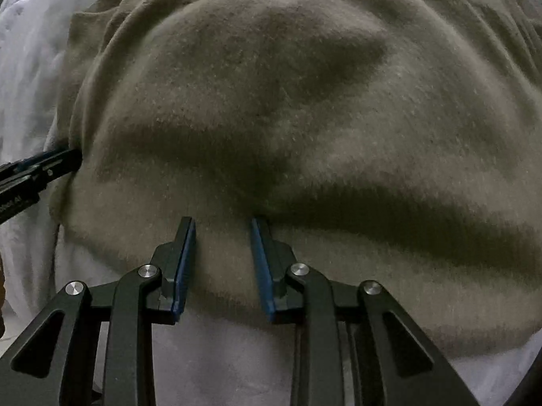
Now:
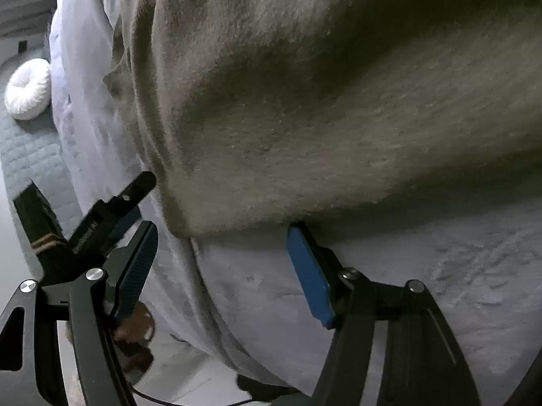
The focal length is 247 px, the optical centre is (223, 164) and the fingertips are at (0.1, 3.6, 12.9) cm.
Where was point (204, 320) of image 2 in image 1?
[40, 302]
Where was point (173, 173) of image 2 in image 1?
[84, 167]
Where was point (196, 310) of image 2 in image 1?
[37, 291]
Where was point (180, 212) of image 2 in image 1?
[68, 202]
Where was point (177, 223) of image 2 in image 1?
[59, 210]
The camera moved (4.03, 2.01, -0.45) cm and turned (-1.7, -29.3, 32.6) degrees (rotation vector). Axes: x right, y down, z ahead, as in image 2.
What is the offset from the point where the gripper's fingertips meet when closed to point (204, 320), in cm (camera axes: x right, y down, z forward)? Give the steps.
In image 1: (40, 302)
Lens distortion: too large to triangulate
Estimated depth ~ 26.4 cm
Right of the camera ~ -2.3 cm
Down from the camera ~ 19.6 cm
From the fingertips = (right, down, depth) - fingertips = (-2.3, 19.6, 26.4) - (0.1, 3.6, 12.9) = (-2.4, 16.0, 13.5) cm
Between the fingers? no
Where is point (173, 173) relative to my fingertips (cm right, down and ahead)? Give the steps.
In image 1: (84, 167)
Lens distortion: too large to triangulate
Estimated depth ~ 20.7 cm
Right of the camera = (x - centre x) * depth / focal length = (173 - 223) * 20.7 / 247 = -4.2 cm
Down from the camera = (y - centre y) * depth / focal length = (173 - 164) * 20.7 / 247 = 0.8 cm
From the fingertips = (right, down, depth) - fingertips = (-4.2, 0.8, 20.7) - (0.1, 3.6, 12.9) = (-4.3, -2.8, 7.8) cm
Between the fingers? no
